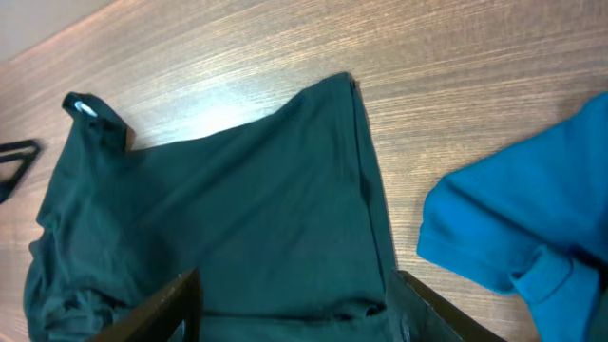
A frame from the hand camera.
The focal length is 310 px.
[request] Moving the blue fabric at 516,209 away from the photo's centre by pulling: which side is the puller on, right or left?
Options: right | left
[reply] right
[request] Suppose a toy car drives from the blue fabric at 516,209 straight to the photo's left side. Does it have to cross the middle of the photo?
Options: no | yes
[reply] yes
